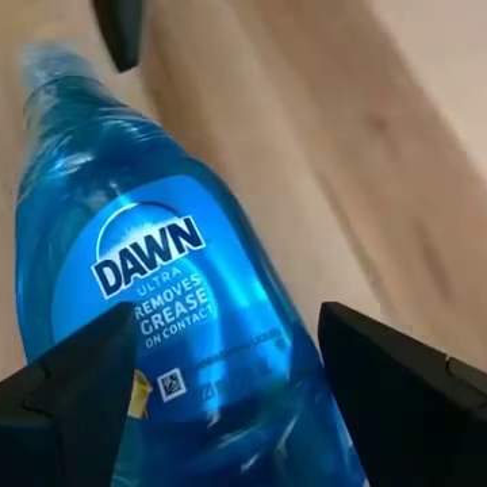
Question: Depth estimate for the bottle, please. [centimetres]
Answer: About 11cm.

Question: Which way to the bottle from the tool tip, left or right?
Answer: From what I can see, left.

